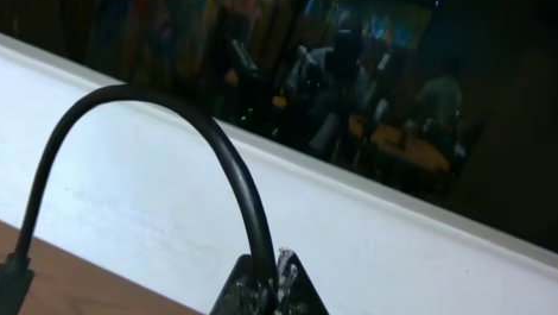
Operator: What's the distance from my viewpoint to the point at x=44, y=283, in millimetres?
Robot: 699
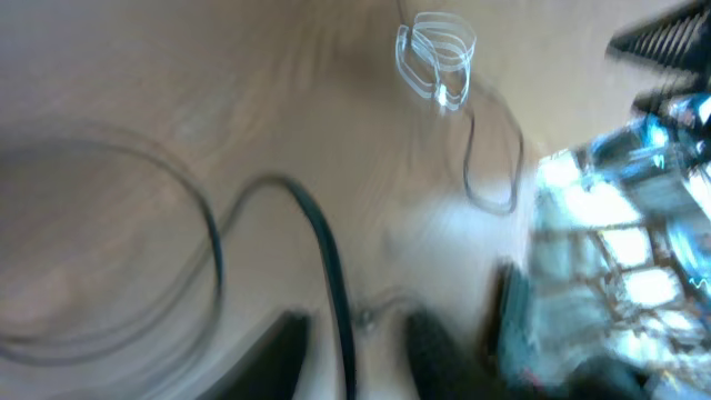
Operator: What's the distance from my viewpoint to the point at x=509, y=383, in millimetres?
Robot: 430
